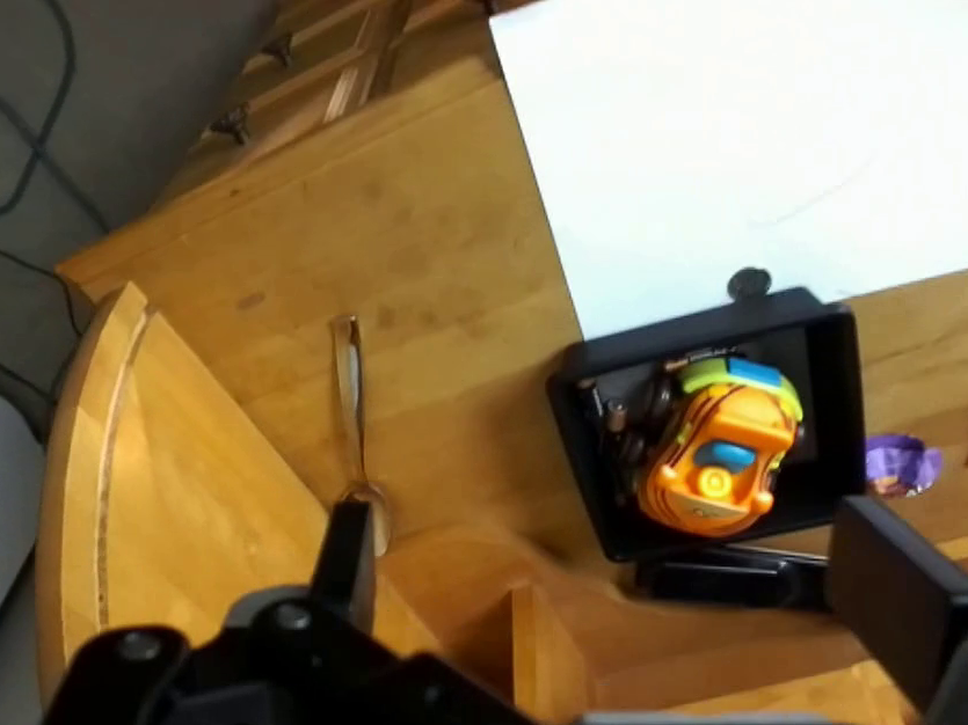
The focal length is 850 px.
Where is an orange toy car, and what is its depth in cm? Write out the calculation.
Pixel: (734, 430)
Opposite edges: (691, 533), (753, 363)
Apparent size = sqrt((753 - 691)^2 + (533 - 363)^2) = 181 px
Real size ≈ 11.1 cm
Depth = focal length * real size / apparent size = 850 * 11.1 / 181 = 52.1 cm
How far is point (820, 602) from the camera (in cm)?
62.2
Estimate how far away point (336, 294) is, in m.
0.527
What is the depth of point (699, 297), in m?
0.506
